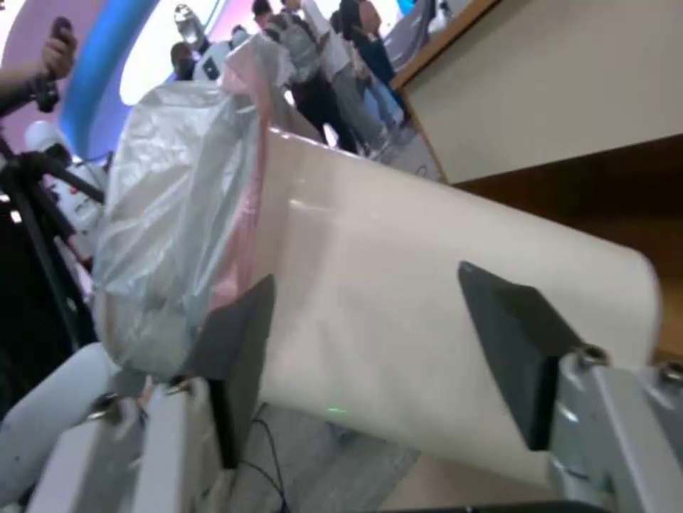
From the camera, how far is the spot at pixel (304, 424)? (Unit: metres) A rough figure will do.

0.93 m

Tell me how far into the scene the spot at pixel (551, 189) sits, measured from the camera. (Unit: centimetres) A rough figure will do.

67 cm

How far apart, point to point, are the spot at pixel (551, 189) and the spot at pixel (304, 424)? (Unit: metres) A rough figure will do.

0.72 m

